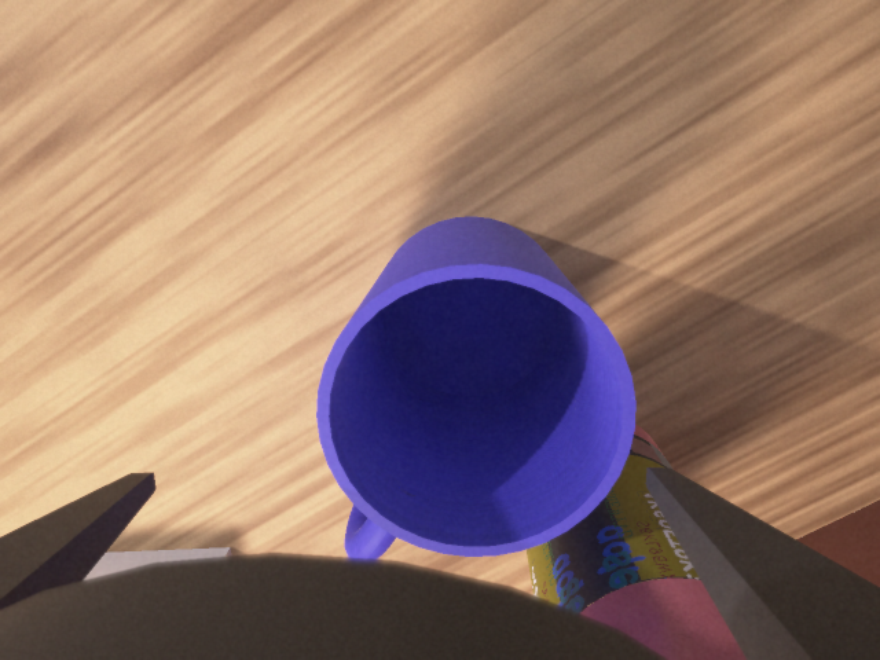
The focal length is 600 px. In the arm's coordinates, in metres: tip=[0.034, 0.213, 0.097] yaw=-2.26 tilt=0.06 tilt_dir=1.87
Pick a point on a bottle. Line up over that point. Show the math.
Bottle: at (633, 571)
Spot straight below the gripper: (428, 326)
Error right in the image ≈ 0.058 m
Error up in the image ≈ -0.040 m
Image right, in the arm's axes = (cos(yaw), sin(yaw)) = (cos(-2.26), sin(-2.26)) = (-0.636, -0.772)
Image up, in the arm's axes = (-sin(yaw), cos(yaw)) = (0.772, -0.636)
Move = error right × image right + error up × image up = 0.058 × (-0.636, -0.772) + (-0.040) × (0.772, -0.636) = (-0.068, -0.019) m
Goal = tip + move = (0.034, 0.213) + (-0.068, -0.019) = (-0.034, 0.194) m
Distance to move = √((-0.068)² + (-0.019)²) = 0.071 m
Lined up to begin with (within 0.02 m)? 0.071 ≥ 0.02, so no
